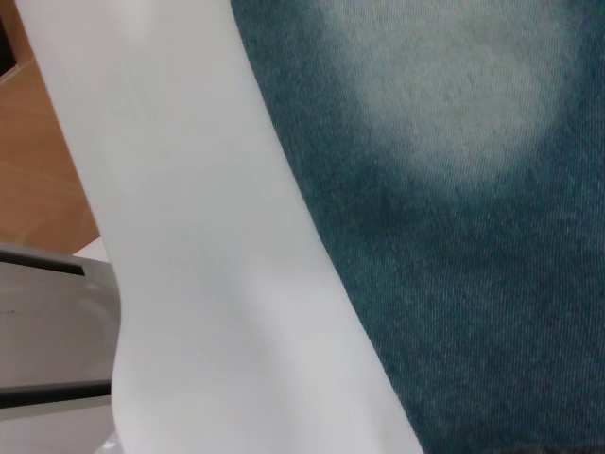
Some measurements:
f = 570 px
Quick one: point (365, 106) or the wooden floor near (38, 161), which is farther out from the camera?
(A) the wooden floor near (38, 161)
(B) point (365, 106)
A
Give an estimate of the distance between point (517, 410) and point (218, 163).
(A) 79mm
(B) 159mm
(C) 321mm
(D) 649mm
B
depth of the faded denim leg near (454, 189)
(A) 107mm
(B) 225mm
B
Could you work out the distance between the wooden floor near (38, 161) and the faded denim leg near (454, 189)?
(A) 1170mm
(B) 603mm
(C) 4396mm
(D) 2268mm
A
